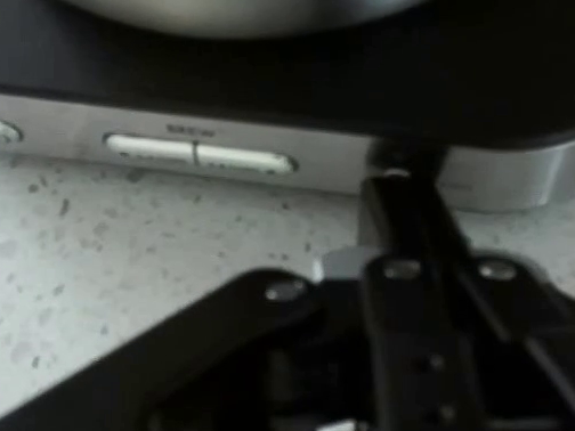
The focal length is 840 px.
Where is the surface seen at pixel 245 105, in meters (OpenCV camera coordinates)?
(-0.008, -0.021, 0.157)

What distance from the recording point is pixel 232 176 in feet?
0.594

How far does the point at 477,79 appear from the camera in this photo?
0.511 ft

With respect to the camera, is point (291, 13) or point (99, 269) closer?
point (291, 13)

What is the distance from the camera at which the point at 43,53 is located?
166mm

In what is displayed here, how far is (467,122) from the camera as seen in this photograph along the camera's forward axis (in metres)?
0.152

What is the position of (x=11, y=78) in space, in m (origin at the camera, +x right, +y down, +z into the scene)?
(-0.055, -0.028, 0.164)

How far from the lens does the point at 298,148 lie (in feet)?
0.536

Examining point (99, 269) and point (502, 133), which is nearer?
point (502, 133)

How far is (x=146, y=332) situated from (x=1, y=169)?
0.350ft

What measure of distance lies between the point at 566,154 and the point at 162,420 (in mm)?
94

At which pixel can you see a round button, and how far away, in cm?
[0, 131], 17.8 cm

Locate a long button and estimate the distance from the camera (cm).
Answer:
(205,153), 17.1 cm

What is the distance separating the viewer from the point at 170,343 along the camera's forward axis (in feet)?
0.356

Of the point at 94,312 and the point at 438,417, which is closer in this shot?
the point at 438,417

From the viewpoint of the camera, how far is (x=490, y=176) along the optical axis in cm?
16.0

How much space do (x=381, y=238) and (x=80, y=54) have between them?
7.1cm

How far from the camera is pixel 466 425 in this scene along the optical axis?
0.090 m

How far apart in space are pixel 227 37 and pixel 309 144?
0.085 ft
